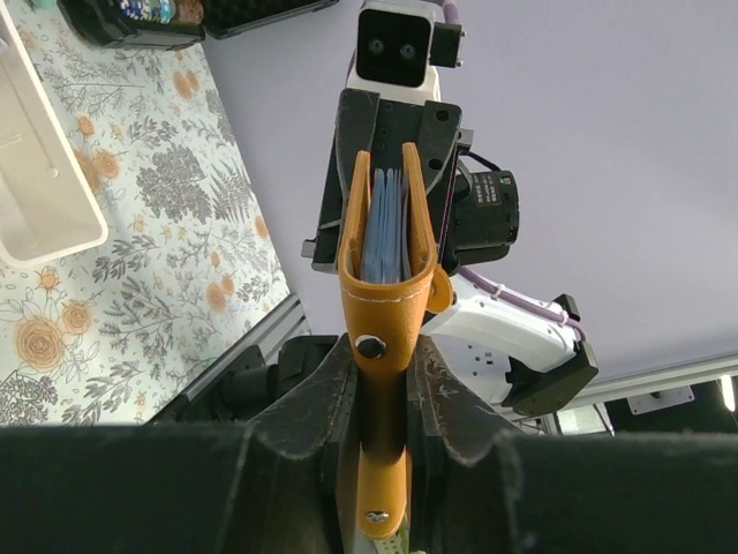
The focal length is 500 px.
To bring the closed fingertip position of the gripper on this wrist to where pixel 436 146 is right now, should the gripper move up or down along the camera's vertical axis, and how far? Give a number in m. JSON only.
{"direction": "up", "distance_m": 0.088}

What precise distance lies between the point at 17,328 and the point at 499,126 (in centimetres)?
66.5

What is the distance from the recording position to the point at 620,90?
71.7 cm

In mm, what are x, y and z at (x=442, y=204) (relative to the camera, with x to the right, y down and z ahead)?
(40, -39, 270)

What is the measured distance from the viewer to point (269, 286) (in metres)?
0.799

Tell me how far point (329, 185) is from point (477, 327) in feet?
0.778

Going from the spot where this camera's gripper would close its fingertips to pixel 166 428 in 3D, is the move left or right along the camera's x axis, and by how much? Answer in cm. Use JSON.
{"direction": "left", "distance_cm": 1.9}

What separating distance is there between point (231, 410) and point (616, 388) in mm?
637

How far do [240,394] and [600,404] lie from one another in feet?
2.297

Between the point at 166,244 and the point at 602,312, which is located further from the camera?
the point at 602,312

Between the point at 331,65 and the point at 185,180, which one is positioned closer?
the point at 185,180

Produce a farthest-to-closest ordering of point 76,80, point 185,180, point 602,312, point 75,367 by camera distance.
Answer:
1. point 602,312
2. point 185,180
3. point 76,80
4. point 75,367

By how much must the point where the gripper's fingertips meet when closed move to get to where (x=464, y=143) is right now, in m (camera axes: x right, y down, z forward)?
(0.049, -0.097, 0.133)

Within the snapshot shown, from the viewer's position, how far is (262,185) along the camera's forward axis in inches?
33.50

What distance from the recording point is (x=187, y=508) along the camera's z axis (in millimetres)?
31

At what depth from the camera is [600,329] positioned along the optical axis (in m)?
0.821

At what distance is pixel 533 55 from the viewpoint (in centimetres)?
73.0

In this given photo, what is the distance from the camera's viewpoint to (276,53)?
0.798 m

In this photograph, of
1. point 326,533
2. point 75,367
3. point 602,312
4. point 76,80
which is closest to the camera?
point 326,533

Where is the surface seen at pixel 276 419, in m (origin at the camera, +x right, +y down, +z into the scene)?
(-0.015, 0.023, 0.081)

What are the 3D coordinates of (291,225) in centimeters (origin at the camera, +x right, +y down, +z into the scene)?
(-13.5, -8.9, 87.4)

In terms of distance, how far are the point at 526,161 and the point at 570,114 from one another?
9.2 cm

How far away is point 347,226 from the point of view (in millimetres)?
115

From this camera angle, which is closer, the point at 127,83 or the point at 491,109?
the point at 127,83

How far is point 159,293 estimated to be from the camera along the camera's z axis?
1.758ft

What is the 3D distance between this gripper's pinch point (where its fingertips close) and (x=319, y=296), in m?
0.754

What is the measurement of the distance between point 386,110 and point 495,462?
26.0 centimetres
